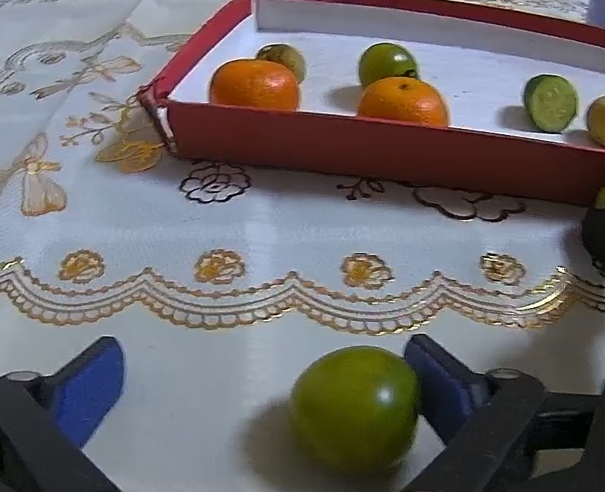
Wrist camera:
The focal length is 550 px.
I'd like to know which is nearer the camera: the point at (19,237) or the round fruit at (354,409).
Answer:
The round fruit at (354,409) is closer to the camera.
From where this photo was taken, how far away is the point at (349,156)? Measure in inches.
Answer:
It's roughly 9.2 inches from the lens.
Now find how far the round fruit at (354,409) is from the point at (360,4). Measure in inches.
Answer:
It's about 12.7 inches.
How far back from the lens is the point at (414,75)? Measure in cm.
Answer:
It's about 28.5 centimetres away.
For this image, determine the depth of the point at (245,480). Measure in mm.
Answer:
About 136 millimetres from the camera.
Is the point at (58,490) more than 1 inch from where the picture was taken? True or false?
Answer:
True.
